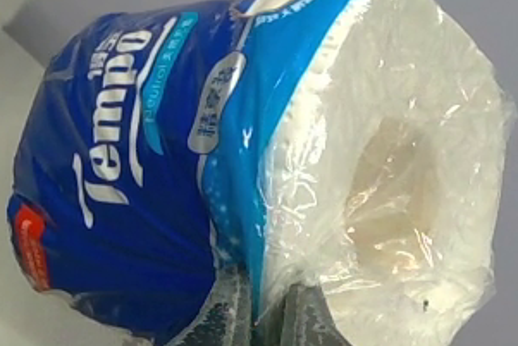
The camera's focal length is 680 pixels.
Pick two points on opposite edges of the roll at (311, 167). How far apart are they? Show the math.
Physical size ≈ 12.8 cm
Endpoints: (31, 115), (498, 202)
Apparent size = √((498 − 31)² + (202 − 115)²) = 475 px
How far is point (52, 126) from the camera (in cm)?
17.1
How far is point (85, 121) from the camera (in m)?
0.16
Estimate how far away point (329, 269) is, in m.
0.14
